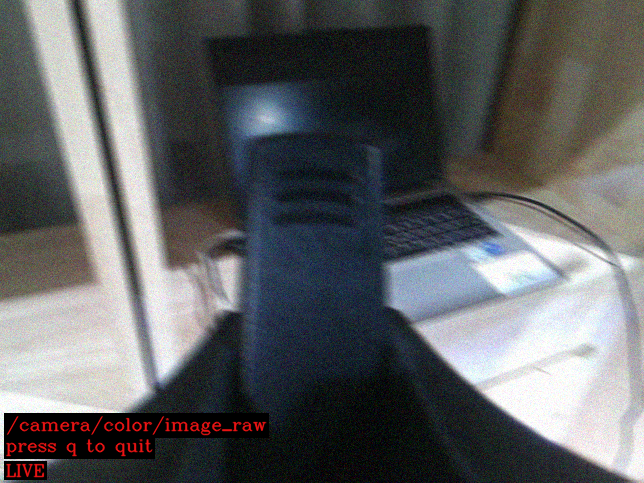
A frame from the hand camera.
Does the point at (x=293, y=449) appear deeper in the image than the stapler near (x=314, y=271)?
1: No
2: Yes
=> 1: No
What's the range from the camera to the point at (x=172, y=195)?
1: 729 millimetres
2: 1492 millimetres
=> 1: 729 millimetres
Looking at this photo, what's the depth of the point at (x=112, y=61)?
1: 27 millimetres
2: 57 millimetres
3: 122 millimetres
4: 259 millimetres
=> 4: 259 millimetres
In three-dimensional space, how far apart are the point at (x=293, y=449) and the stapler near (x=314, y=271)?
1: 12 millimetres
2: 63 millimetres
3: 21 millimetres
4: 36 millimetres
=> 4: 36 millimetres
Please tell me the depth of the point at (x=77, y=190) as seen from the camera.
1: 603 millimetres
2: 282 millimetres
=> 2: 282 millimetres
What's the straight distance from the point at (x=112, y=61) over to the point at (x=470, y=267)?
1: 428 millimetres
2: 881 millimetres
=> 1: 428 millimetres
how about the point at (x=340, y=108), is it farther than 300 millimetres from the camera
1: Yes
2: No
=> 1: Yes
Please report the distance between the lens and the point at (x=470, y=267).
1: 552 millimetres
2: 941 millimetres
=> 1: 552 millimetres
